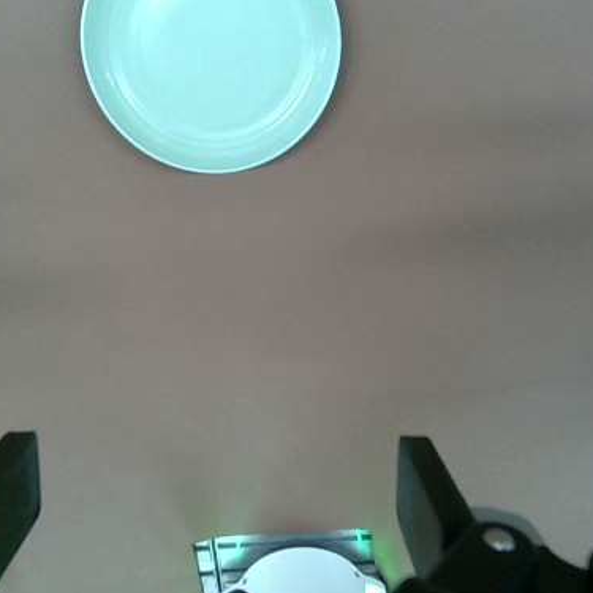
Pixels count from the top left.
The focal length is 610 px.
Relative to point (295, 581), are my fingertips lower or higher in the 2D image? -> Higher
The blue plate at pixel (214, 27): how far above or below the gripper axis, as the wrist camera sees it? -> Up by 17.9 cm
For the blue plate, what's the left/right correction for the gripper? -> Left by 2.6 cm
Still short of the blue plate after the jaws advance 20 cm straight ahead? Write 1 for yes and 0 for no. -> 1
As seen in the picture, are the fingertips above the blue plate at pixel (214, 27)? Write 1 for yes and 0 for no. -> 0
